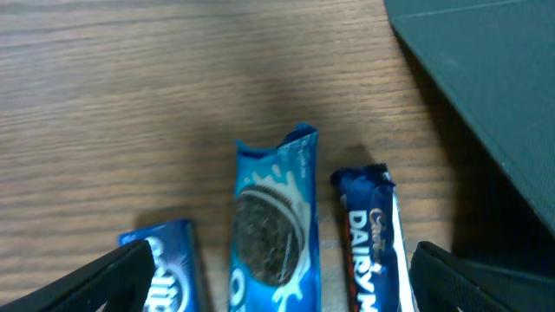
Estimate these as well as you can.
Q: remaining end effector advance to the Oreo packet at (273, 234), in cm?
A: Roughly 3.2 cm
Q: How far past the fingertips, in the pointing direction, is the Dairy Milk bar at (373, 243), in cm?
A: Roughly 4.0 cm
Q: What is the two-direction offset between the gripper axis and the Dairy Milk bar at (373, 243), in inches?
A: 1.9 in right; 1.2 in down
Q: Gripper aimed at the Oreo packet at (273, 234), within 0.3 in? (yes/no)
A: No
